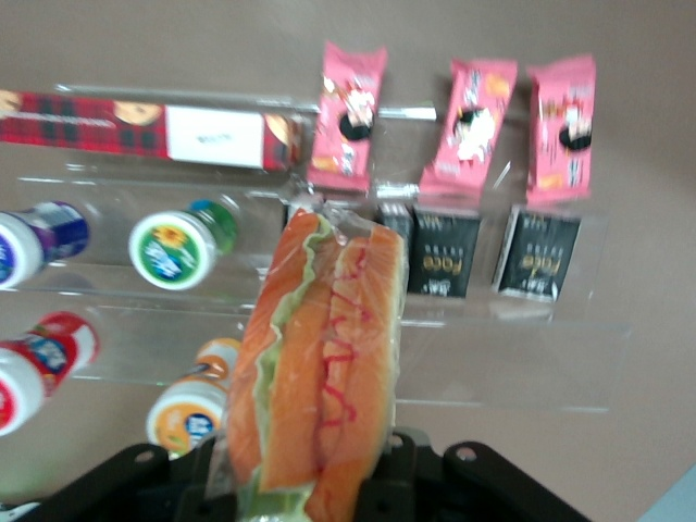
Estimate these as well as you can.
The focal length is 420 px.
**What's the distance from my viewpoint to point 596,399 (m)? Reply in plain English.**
The distance between the lens and point 596,399 is 0.510m.

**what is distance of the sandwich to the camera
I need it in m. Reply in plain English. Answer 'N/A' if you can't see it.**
The distance between the camera and the sandwich comes out to 0.118m.

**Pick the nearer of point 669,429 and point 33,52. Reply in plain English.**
Of point 33,52 and point 669,429, the one nearer the lens is point 33,52.

